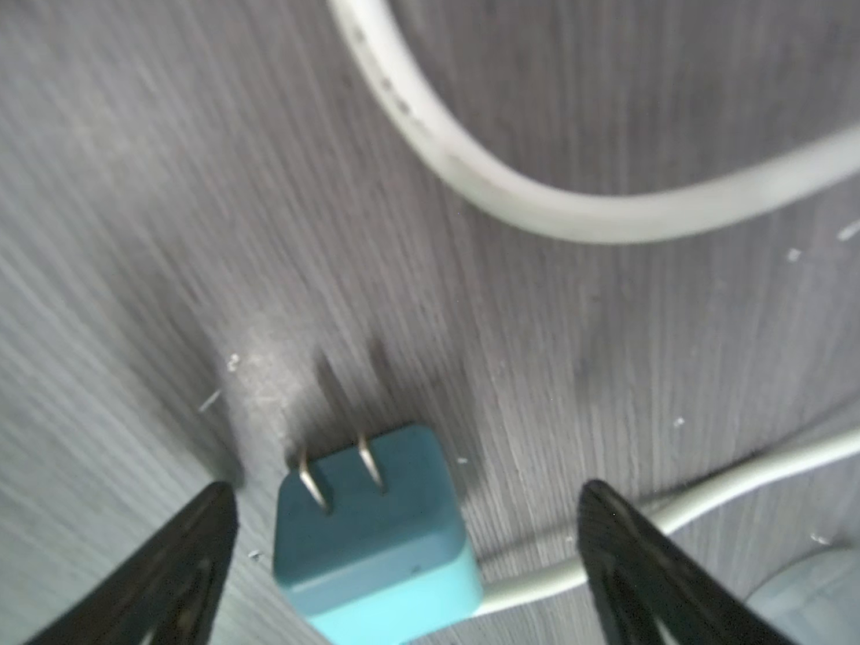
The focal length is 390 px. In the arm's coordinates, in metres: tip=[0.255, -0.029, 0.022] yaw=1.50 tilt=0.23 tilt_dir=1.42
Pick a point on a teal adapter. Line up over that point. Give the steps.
Teal adapter: at (375, 566)
Going straight down, the gripper lands at: (399, 504)
Error right in the image ≈ -0.008 m
Error up in the image ≈ 0.004 m
Image right, in the arm's axes = (cos(yaw), sin(yaw)) = (cos(1.50), sin(1.50)) = (0.071, 0.997)
Image up, in the arm's axes = (-sin(yaw), cos(yaw)) = (-0.997, 0.071)
Move = error right · image right + error up · image up = -0.008 · (0.071, 0.997) + 0.004 · (-0.997, 0.071) = (-0.005, -0.008) m
Target = tip + move = (0.255, -0.029) + (-0.005, -0.008) = (0.250, -0.037) m
Distance to move = √((-0.005)² + (-0.008)²) = 0.009 m
Lined up before the move (within 0.02 m)? 0.009 < 0.02, so yes
